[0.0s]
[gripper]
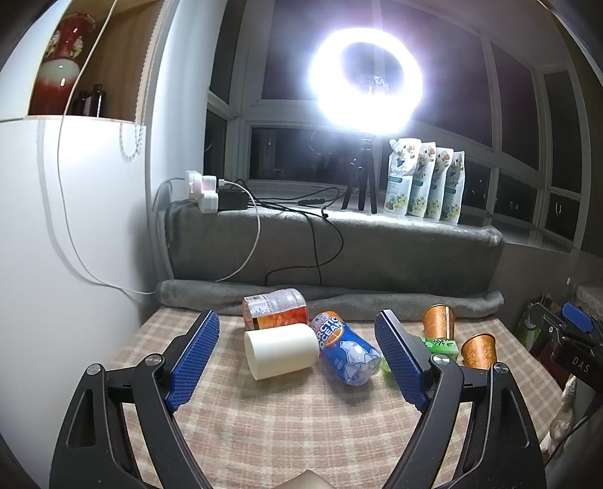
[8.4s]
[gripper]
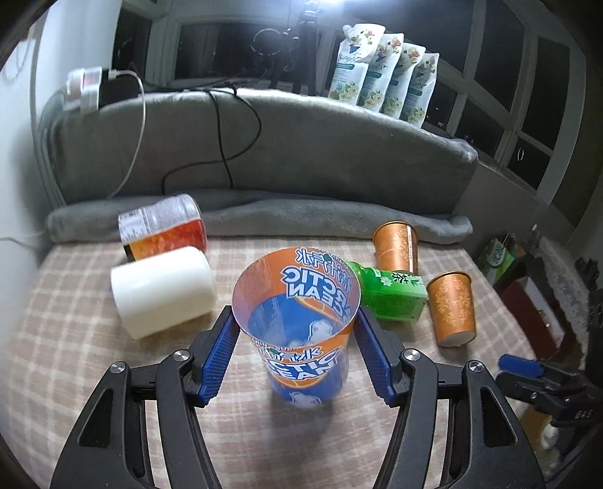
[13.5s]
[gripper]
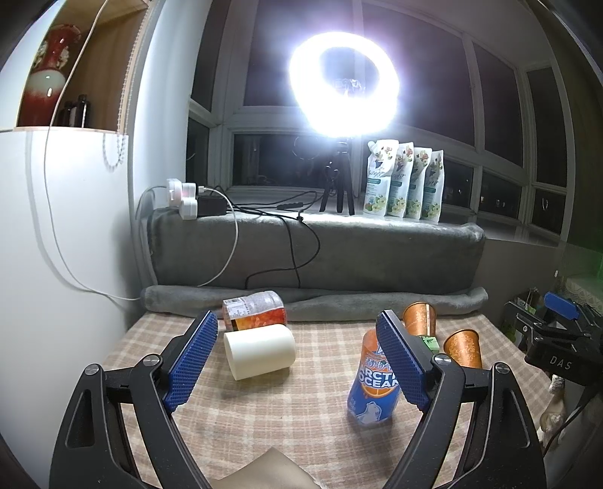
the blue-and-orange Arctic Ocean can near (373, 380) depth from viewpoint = 0.210 metres.
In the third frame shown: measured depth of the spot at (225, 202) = 0.455 metres.
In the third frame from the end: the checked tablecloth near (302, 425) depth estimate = 0.230 metres.
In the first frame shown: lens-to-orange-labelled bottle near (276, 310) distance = 0.355 metres.
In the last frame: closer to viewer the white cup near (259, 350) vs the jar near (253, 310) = The white cup.
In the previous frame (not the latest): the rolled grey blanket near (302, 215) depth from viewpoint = 0.339 metres.
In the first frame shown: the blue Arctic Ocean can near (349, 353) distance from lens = 0.289 metres.
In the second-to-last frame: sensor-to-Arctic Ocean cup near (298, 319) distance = 0.153 metres.
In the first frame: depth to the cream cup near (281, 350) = 0.289 metres.
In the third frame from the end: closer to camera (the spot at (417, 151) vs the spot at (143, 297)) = The spot at (143, 297).
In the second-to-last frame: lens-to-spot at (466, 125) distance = 1.047 metres.
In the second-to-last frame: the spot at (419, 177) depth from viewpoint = 0.380 metres.
